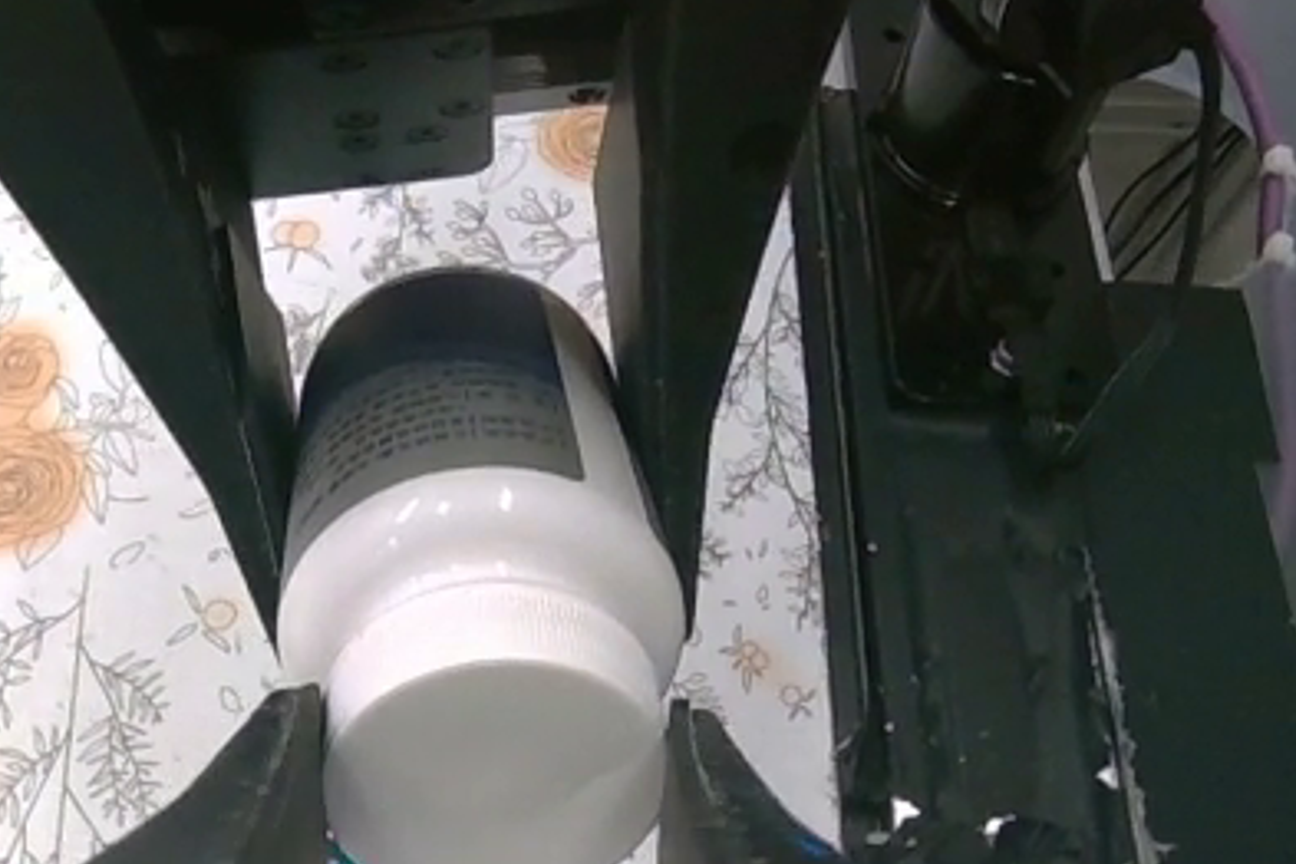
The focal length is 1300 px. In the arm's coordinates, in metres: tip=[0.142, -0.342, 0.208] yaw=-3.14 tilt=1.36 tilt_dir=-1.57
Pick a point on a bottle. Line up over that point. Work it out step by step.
Bottle: pixel (483, 598)
Where the gripper would land: (499, 732)
Offset right in the image ≈ -0.002 m
Offset up in the image ≈ 0.008 m
Image right, in the arm's axes = (cos(yaw), sin(yaw)) = (cos(-3.14), sin(-3.14)) = (-1.000, -0.002)
Image up, in the arm's axes = (-sin(yaw), cos(yaw)) = (0.002, -1.000)
Move = offset right * image right + offset up * image up = -0.002 * (-1.000, -0.002) + 0.008 * (0.002, -1.000) = (0.002, -0.008) m
Target = tip + move = (0.142, -0.342) + (0.002, -0.008) = (0.144, -0.350) m
Length of the move = sqrt(0.002^2 + (-0.008)^2) = 0.008 m
Lined up to begin with (within 0.02 m)? 0.008 < 0.02, so yes
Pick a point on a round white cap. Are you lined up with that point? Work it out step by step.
Round white cap: pixel (489, 710)
Where the gripper would land: (499, 732)
Offset right in the image ≈ -0.001 m
Offset up in the image ≈ -0.003 m
Image right, in the arm's axes = (cos(yaw), sin(yaw)) = (cos(-3.14), sin(-3.14)) = (-1.000, -0.002)
Image up, in the arm's axes = (-sin(yaw), cos(yaw)) = (0.002, -1.000)
Move = offset right * image right + offset up * image up = -0.001 * (-1.000, -0.002) + (-0.003) * (0.002, -1.000) = (0.001, 0.003) m
Target = tip + move = (0.142, -0.342) + (0.001, 0.003) = (0.143, -0.339) m
Length of the move = sqrt(0.001^2 + 0.003^2) = 0.003 m
Lined up (within 0.02 m)? 0.003 < 0.02, so yes
